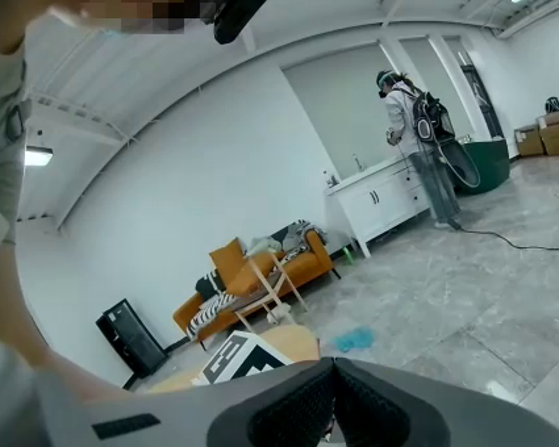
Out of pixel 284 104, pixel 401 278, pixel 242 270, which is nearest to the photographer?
pixel 401 278

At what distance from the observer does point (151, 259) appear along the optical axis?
252.7 centimetres

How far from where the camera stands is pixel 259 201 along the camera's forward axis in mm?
2391

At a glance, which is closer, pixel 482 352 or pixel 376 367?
pixel 376 367

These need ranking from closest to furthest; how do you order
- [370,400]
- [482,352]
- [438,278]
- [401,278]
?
[370,400] → [482,352] → [438,278] → [401,278]

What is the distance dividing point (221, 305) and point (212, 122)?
2.07 metres

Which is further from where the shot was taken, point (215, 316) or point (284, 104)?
point (284, 104)

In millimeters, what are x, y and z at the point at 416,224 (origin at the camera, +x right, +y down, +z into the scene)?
(1548, -45, 1929)

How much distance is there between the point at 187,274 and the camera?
2500mm

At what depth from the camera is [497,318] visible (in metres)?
0.43

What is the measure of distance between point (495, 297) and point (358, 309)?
82.4cm

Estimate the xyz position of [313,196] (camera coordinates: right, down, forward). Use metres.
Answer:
(0.392, -0.323, 2.332)

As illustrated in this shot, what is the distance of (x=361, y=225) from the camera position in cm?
184.8

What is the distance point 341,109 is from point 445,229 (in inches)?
74.26

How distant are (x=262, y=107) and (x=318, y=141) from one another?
0.79 m

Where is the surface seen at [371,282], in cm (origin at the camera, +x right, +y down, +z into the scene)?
(70.3, 44.5, 136.4)

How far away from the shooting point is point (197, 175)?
2438 mm

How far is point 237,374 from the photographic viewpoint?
133 millimetres

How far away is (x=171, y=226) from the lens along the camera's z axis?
2.49 metres

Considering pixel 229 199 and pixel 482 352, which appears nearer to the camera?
pixel 482 352

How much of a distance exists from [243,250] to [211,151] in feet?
4.05

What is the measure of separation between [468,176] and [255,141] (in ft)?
7.35

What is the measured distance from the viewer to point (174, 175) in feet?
8.08
